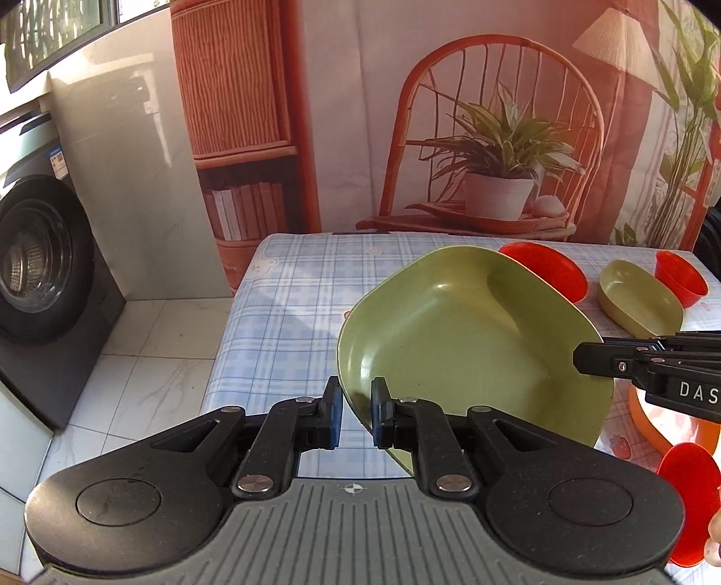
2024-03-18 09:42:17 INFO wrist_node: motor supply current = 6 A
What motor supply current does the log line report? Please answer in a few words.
6 A
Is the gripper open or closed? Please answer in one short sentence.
The gripper is closed on the edge of a green dish.
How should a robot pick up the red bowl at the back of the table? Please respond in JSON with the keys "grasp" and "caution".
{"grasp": "Pinch the rim gently from above", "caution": "Avoid knocking the neighbouring dishes"}
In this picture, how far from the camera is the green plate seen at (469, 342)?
It's roughly 0.193 metres from the lens.
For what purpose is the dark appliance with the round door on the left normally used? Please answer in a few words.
Washing clothes
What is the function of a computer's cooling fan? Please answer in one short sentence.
It moves air to carry heat away from the computer's components.
